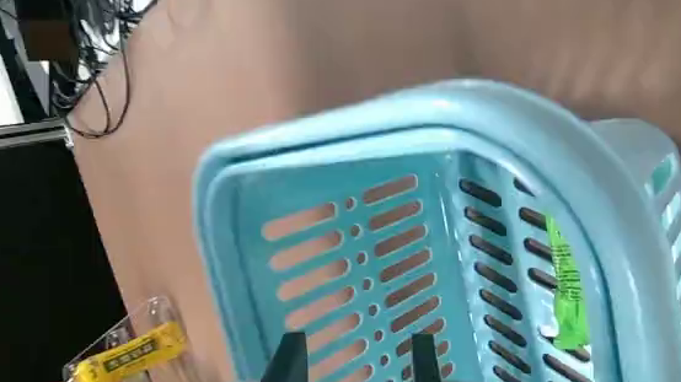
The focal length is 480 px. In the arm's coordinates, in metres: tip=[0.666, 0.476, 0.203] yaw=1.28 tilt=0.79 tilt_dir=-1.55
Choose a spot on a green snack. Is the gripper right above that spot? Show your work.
Green snack: pixel (568, 302)
Going straight down, the gripper lands at: (594, 200)
Gap right in the picture ≈ 0.005 m (as if seen from straight overhead; perspective puts the point's pixel left of the landing spot)
Gap up in the picture ≈ -0.053 m
Picture right, in the arm's axes = (cos(yaw), sin(yaw)) = (cos(1.28), sin(1.28)) = (0.287, 0.958)
Picture up, in the arm's axes = (-sin(yaw), cos(yaw)) = (-0.958, 0.287)
Move = gap right × picture right + gap up × picture up = 0.005 × (0.287, 0.958) + (-0.053) × (-0.958, 0.287) = (0.052, -0.010) m
New position = tip + move = (0.666, 0.476) + (0.052, -0.010) = (0.718, 0.466) m
Distance to move = √(0.052² + (-0.010)²) = 0.053 m
Lined up (within 0.02 m)? 0.053 ≥ 0.02, so no
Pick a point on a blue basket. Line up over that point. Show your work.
Blue basket: pixel (368, 224)
Going straight down, the gripper lands at: (594, 200)
Gap right in the picture ≈ -0.120 m
Gap up in the picture ≈ -0.025 m
Picture right, in the arm's axes = (cos(yaw), sin(yaw)) = (cos(1.28), sin(1.28)) = (0.287, 0.958)
Picture up, in the arm's axes = (-sin(yaw), cos(yaw)) = (-0.958, 0.287)
Move = gap right × picture right + gap up × picture up = -0.120 × (0.287, 0.958) + (-0.025) × (-0.958, 0.287) = (-0.010, -0.122) m
New position = tip + move = (0.666, 0.476) + (-0.010, -0.122) = (0.656, 0.354) m
Distance to move = √((-0.010)² + (-0.122)²) = 0.122 m
Lined up to begin with (within 0.02 m)? 0.122 ≥ 0.02, so no
